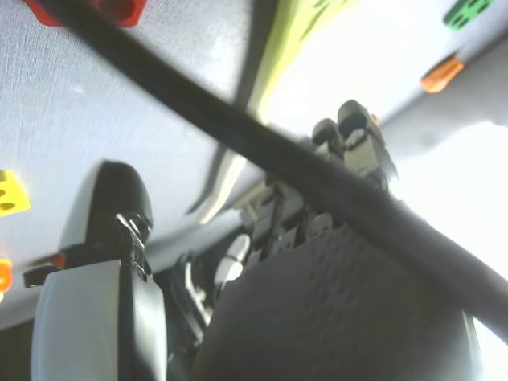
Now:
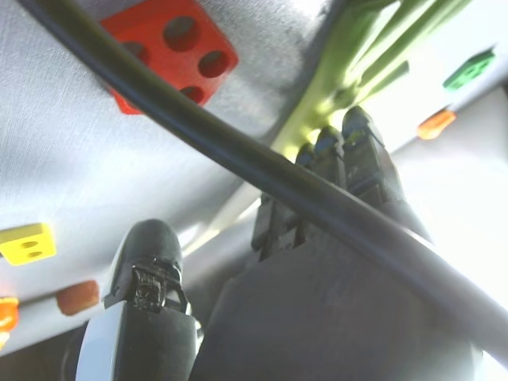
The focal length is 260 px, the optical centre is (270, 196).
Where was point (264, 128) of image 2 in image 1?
[231, 62]
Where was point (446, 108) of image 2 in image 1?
[453, 56]
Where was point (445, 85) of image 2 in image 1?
[445, 21]
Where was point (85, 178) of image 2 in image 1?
[35, 116]
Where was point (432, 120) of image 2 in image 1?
[438, 70]
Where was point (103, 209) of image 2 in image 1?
[69, 158]
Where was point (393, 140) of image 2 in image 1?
[395, 94]
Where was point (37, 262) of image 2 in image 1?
[18, 218]
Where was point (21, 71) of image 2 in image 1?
out of view
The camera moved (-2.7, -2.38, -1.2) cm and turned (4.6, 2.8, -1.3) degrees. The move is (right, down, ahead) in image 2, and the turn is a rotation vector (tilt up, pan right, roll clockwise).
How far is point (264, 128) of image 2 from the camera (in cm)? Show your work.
Match in image 1: (231, 62)
Lens distortion: small
Corrected for the turn = (231, 62) rotated by (-4.6, -2.8, 1.3) degrees = (222, 86)
Disparity in x = 222 - 264 = -42 px
Pixels from centre = 222 - 270 = -48 px
Depth = (focal length × move right - pixels from centre × move ahead) / disparity = (260 × (-2.7) - (-48) × (-1.2)) / (-42) = (-702 - 57.6) / (-42) = -759.6 / (-42) = 18.1 cm
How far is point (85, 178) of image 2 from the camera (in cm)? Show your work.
Match in image 1: (35, 116)
Lens distortion: small
Corrected for the turn = (35, 116) rotated by (-4.6, -2.8, 1.3) degrees = (18, 130)
Disparity in x = 18 - 85 = -67 px
Pixels from centre = 18 - 270 = -252 px
Depth = (focal length × move right - pixels from centre × move ahead) / disparity = (260 × (-2.7) - (-252) × (-1.2)) / (-67) = (-702 - 302.4) / (-67) = -1004.4 / (-67) = 15.0 cm
